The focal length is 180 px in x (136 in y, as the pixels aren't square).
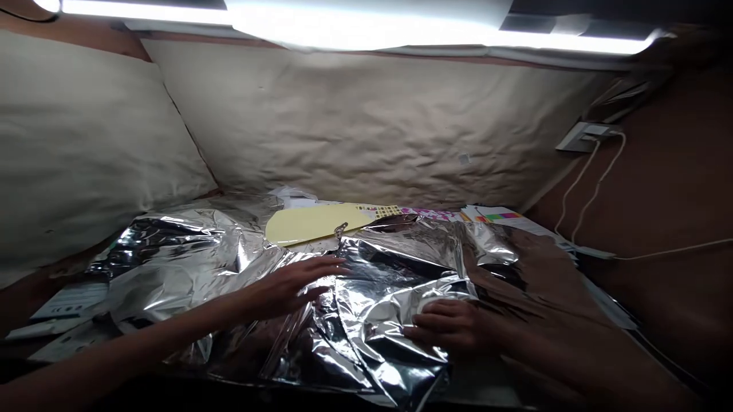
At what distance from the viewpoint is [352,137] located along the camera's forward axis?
20.86 inches

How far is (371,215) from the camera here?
0.635 m

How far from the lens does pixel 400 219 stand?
61.2 centimetres

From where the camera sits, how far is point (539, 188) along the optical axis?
2.084 ft

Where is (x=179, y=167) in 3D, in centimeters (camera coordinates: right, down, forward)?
(-53.7, -15.4, 53.7)

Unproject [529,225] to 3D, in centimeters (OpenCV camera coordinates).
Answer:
(54.8, 8.6, 57.3)

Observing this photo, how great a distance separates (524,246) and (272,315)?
0.632 metres

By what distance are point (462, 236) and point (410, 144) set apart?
40.7 centimetres

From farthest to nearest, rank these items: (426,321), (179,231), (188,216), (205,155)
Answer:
(205,155) > (188,216) > (179,231) > (426,321)

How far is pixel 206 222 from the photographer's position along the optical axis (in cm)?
48.7

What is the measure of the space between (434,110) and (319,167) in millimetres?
390

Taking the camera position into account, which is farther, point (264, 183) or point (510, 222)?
point (264, 183)

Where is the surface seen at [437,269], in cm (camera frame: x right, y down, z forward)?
(19.4, 20.7, 43.8)

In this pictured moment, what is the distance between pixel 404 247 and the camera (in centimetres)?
51.1

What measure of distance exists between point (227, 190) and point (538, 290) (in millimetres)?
1050

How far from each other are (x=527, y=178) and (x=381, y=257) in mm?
615

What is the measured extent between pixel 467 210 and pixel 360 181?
1.377ft

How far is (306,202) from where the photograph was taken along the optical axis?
0.683m

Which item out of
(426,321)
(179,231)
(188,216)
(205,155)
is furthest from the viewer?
(205,155)

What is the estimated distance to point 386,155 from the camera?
1.826 feet

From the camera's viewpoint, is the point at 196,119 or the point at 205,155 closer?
the point at 196,119

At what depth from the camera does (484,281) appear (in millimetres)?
421

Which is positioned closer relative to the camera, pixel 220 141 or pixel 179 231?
pixel 179 231
